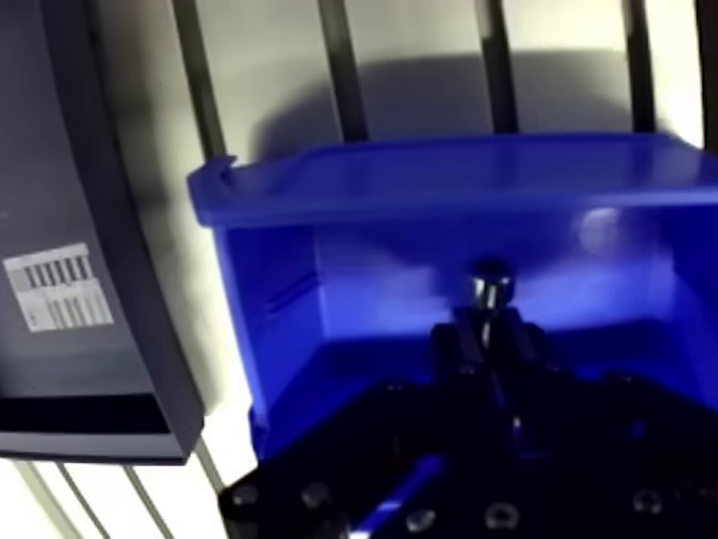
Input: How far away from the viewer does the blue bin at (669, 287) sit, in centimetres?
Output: 18.6 cm.
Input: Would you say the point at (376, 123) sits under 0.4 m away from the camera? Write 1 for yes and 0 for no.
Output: 1
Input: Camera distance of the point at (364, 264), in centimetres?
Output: 19.7 cm.
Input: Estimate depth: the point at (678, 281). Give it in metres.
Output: 0.180 m.
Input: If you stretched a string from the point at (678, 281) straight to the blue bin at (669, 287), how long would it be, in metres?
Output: 0.006 m.
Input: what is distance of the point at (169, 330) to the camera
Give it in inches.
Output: 8.3 in.
